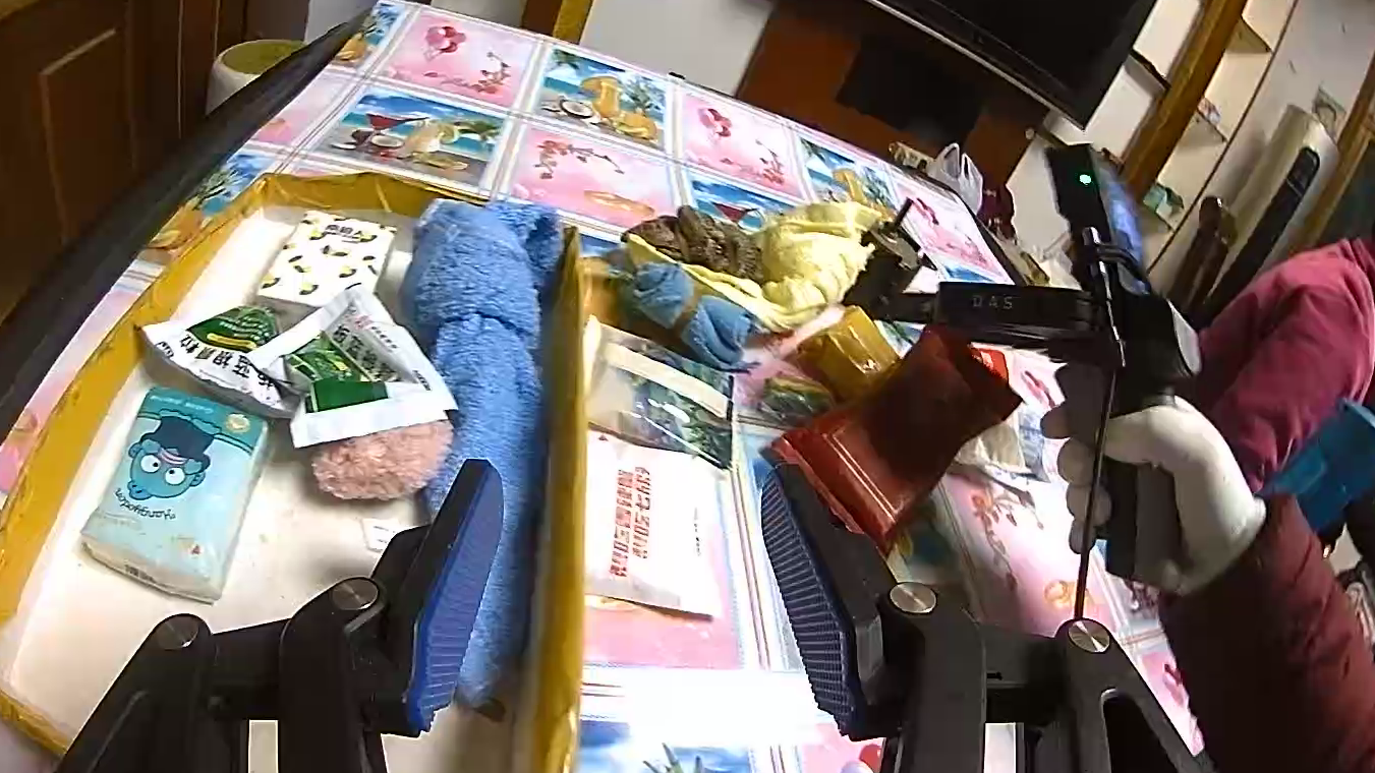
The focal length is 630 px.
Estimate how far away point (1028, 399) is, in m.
0.46
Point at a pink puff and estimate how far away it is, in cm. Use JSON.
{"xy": [391, 464], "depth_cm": 20.7}
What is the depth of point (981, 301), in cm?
26.4
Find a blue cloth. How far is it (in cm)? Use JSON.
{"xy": [656, 290], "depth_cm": 33.2}
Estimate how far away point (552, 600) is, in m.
0.18
